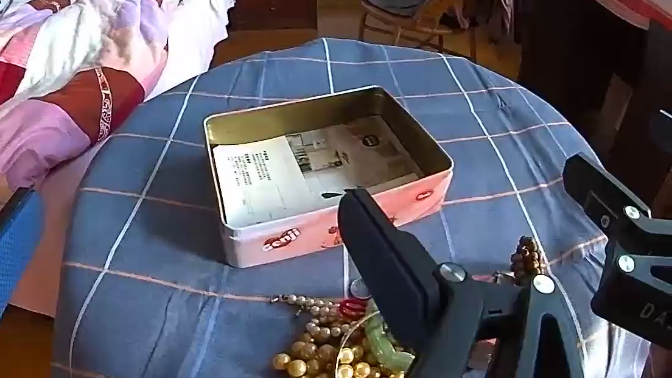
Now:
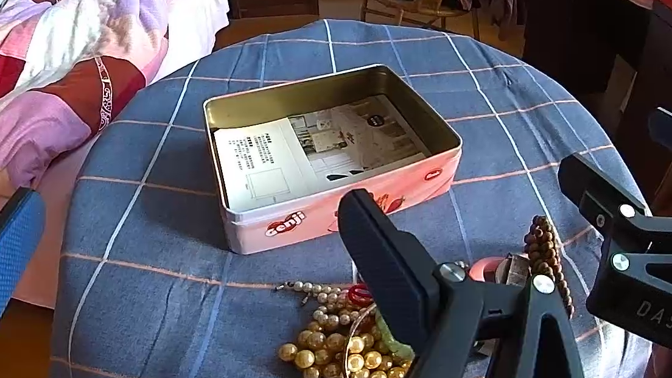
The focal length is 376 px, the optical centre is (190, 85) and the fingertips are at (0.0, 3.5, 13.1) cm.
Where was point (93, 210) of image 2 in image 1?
[94, 221]
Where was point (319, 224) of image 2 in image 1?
[314, 240]
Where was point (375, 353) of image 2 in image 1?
[364, 364]
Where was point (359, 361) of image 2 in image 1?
[349, 371]
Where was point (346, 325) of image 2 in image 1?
[337, 337]
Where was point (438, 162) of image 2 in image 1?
[430, 183]
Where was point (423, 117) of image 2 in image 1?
[416, 139]
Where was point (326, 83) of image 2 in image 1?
[323, 103]
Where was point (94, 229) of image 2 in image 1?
[95, 240]
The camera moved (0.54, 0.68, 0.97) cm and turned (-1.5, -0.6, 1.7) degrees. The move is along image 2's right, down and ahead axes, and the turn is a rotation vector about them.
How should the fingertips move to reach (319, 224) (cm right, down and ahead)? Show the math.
In image 1: (314, 240)
Lens distortion: too large to triangulate
Depth by eye ≈ 24.1 cm
Right of the camera ≈ 9.1 cm
Down from the camera ≈ 9.8 cm
Offset = (right, down, depth) − fingertips = (9.1, 9.8, 24.1) − (0.0, 3.5, 13.1) = (9.1, 6.3, 11.0) cm
Between the fingers? no
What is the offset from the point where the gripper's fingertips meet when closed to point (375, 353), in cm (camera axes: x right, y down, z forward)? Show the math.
In image 1: (364, 364)
Lens distortion: too large to triangulate
Depth by eye ≈ 14.9 cm
Right of the camera ≈ 10.3 cm
Down from the camera ≈ 14.8 cm
Offset = (right, down, depth) − fingertips = (10.3, 14.8, 14.9) − (0.0, 3.5, 13.1) = (10.3, 11.3, 1.8) cm
Between the fingers? no
